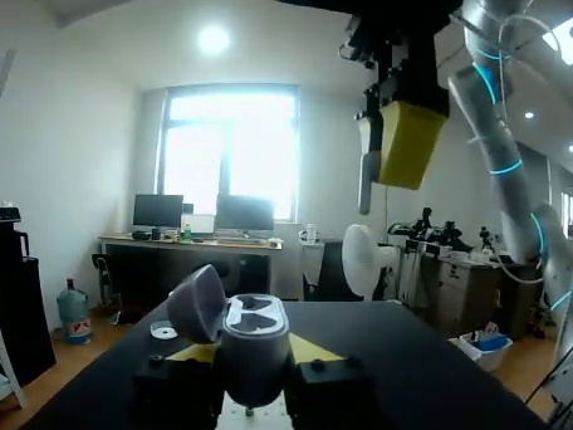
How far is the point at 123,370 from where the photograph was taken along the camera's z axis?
0.295 m

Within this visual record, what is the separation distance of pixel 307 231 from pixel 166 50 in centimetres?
220.3

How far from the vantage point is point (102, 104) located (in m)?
1.978

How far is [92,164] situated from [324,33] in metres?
2.382

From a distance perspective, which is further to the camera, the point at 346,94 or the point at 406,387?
the point at 346,94

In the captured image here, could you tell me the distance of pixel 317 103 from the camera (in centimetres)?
287.8

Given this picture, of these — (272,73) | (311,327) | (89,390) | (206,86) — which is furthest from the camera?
(206,86)

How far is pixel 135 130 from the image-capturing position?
8.768 ft

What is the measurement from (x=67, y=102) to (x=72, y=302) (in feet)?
5.334

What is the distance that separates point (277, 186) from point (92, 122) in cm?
204.9

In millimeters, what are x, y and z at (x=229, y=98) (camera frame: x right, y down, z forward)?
(-635, -1383, 2858)

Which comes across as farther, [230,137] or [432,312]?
[230,137]

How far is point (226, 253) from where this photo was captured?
2.283 meters

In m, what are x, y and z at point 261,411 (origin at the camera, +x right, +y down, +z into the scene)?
(-0.022, 0.236, 0.254)

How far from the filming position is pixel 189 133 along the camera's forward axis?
9.466 ft

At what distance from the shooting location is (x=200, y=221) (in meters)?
2.518

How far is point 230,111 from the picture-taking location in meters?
2.862
